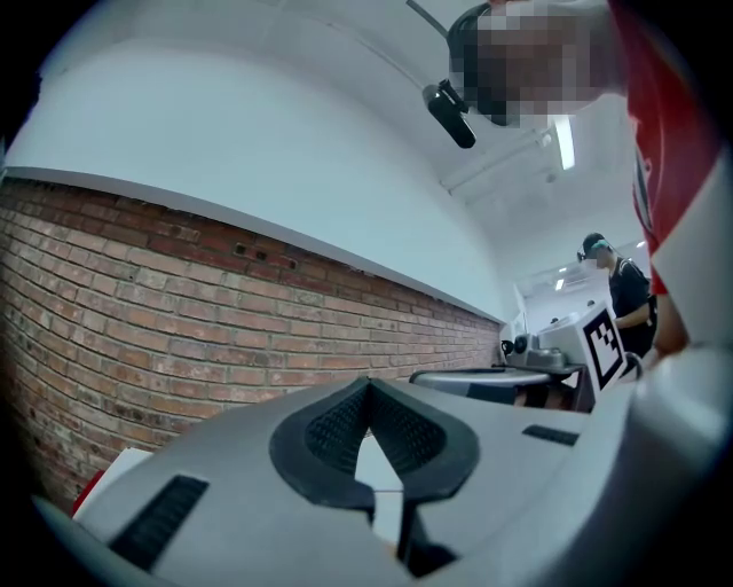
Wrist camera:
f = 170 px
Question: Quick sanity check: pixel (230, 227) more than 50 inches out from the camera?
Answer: No.

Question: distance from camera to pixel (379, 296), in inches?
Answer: Around 35.4 inches.

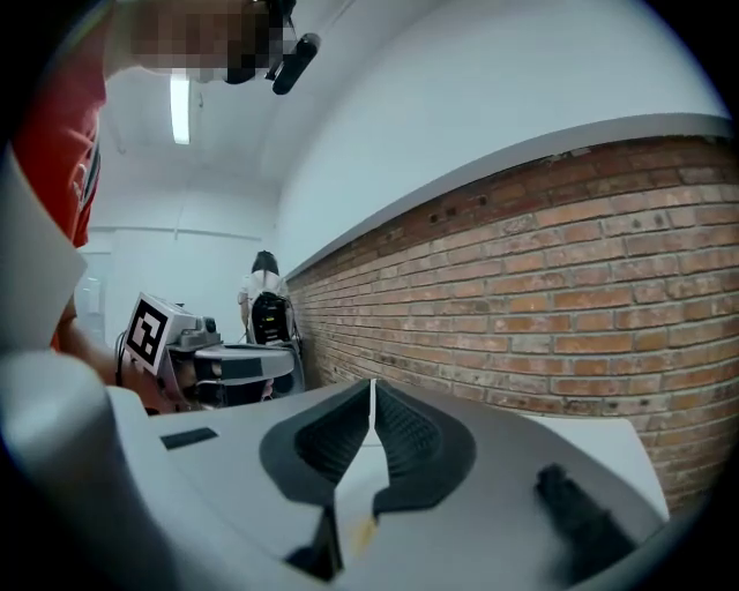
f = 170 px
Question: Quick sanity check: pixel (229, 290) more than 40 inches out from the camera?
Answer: Yes.

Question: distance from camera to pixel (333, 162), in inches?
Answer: Around 42.1 inches.

